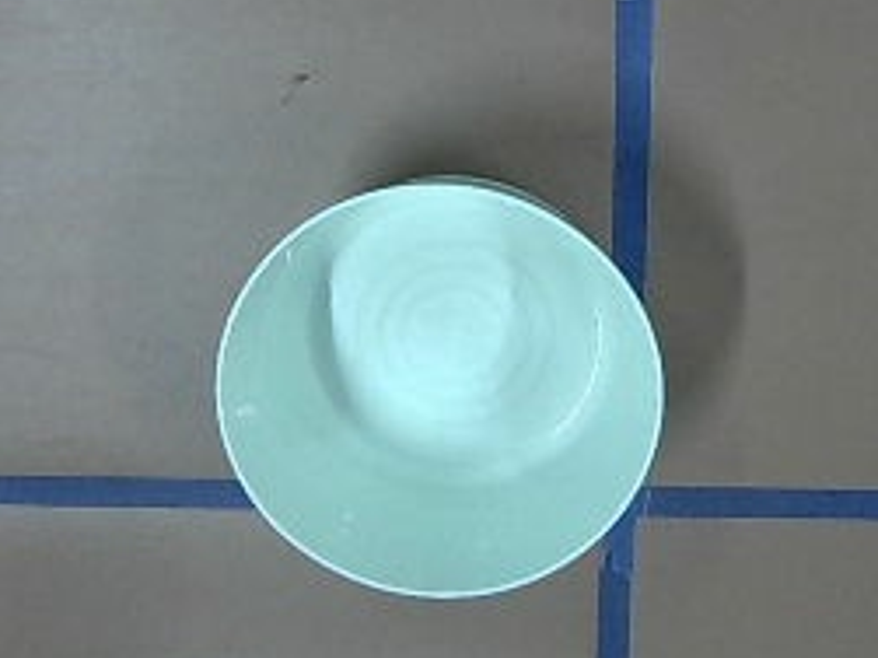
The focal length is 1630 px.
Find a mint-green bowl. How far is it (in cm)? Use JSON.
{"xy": [439, 365], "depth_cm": 47.2}
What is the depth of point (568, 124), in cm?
45.5
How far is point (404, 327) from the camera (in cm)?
46.9
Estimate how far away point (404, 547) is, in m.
0.45
